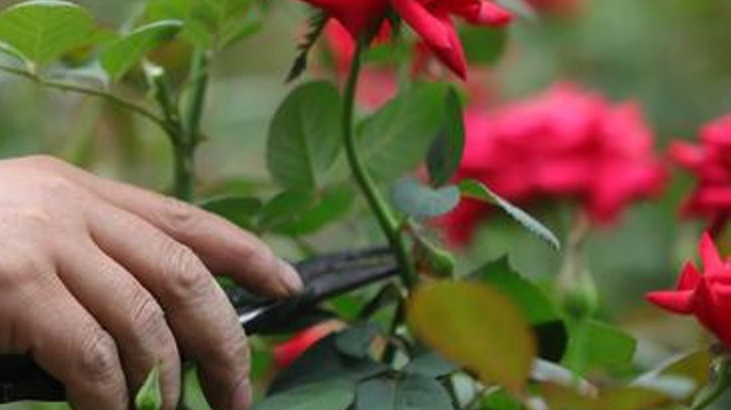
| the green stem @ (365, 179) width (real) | 0.5 cm |
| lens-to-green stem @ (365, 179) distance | 94.6 cm |
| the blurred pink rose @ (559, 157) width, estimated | 9.3 cm |
